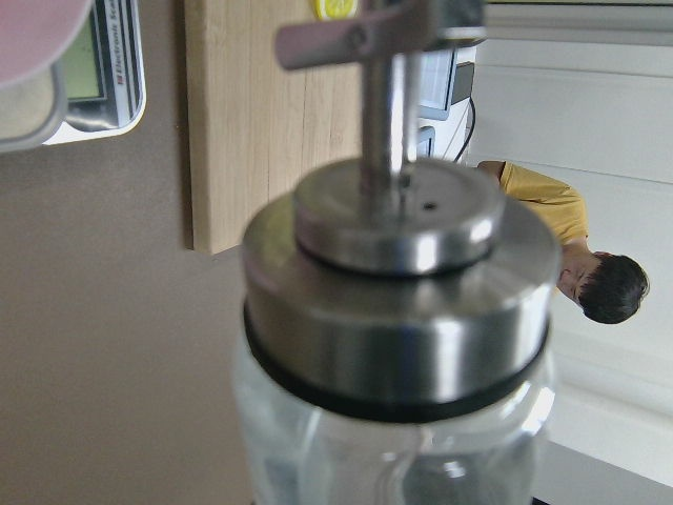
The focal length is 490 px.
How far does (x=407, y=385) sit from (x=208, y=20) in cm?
23.6

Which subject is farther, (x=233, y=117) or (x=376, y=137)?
(x=233, y=117)

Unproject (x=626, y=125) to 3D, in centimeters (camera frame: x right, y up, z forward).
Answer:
(119.1, 51.7, 200.3)

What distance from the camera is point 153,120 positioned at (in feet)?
0.954

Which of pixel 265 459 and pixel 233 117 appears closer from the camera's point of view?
pixel 265 459

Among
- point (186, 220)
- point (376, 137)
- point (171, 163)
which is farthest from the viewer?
point (186, 220)

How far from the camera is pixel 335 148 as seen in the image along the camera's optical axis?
45.1 centimetres

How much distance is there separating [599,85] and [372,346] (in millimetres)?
2228

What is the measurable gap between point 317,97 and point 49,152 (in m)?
0.219

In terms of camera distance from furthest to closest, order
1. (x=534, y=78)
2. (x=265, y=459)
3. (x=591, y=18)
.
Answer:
(x=534, y=78) > (x=591, y=18) > (x=265, y=459)

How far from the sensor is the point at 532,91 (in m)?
2.172

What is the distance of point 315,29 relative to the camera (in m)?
0.191

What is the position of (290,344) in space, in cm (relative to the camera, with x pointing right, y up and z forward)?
(-2.1, -4.2, 22.0)

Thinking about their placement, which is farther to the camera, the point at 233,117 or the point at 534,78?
the point at 534,78

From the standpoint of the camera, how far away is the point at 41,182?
0.795ft

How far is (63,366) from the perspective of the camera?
27.6 cm

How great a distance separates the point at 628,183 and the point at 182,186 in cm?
220.1

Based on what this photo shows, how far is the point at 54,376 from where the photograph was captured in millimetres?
273

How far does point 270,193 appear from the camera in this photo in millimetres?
381

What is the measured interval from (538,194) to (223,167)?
4.897 ft

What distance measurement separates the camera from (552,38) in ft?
1.460

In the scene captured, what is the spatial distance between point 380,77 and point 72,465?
289 millimetres

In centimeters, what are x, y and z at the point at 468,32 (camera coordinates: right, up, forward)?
(4.8, 8.0, 17.8)
